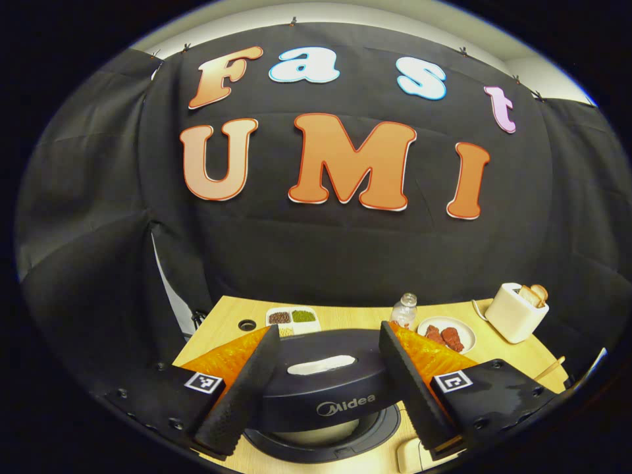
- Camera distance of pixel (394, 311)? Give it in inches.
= 17.7
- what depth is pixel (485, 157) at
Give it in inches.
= 20.4
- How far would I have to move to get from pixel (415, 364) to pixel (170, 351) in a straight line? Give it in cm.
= 124.5
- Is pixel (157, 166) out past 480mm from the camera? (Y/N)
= Y
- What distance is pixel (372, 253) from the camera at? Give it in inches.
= 26.3
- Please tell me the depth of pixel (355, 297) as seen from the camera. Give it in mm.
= 730
